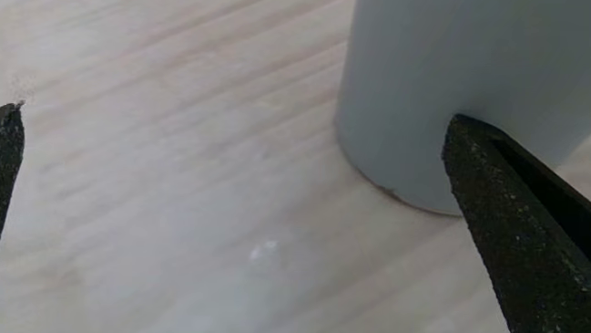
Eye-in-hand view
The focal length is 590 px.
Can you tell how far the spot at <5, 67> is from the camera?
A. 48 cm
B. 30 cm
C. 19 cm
C. 19 cm
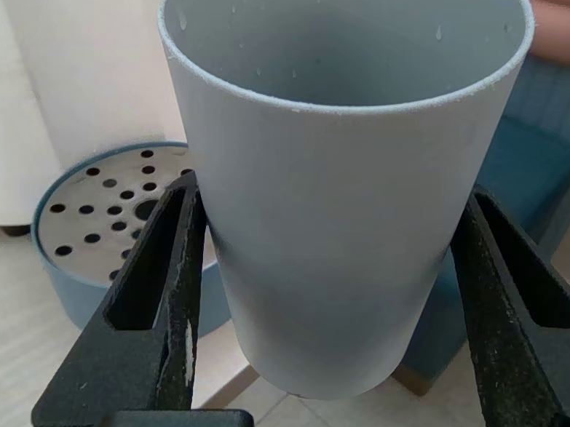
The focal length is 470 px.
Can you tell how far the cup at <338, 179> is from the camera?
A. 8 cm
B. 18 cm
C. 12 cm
A. 8 cm
